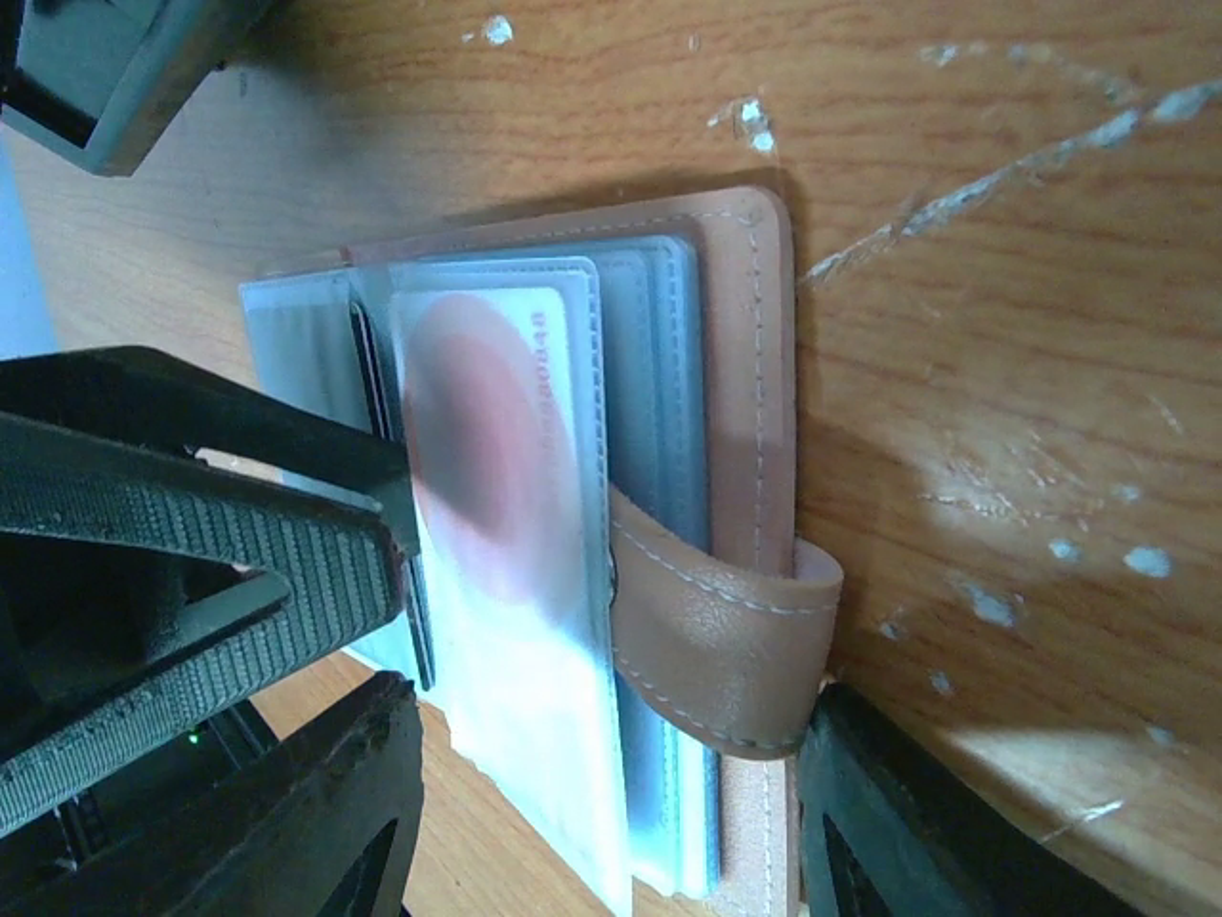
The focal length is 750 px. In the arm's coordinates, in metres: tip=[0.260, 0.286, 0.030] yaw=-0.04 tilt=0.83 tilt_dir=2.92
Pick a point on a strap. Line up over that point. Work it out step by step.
Strap: pixel (722, 644)
Spot straight below the gripper: (628, 705)
Gap right in the picture ≈ 0.014 m
Gap up in the picture ≈ 0.017 m
Picture right, in the arm's axes = (cos(yaw), sin(yaw)) = (cos(-0.04), sin(-0.04)) = (0.999, -0.040)
Picture up, in the arm's axes = (-sin(yaw), cos(yaw)) = (0.040, 0.999)
Move = gap right × picture right + gap up × picture up = 0.014 × (0.999, -0.040) + 0.017 × (0.040, 0.999) = (0.015, 0.016) m
Target = tip + move = (0.260, 0.286) + (0.015, 0.016) = (0.275, 0.302) m
Length of the move = √(0.015² + 0.016²) = 0.022 m
Lined up before the move (within 0.02 m)? 0.022 ≥ 0.02, so no
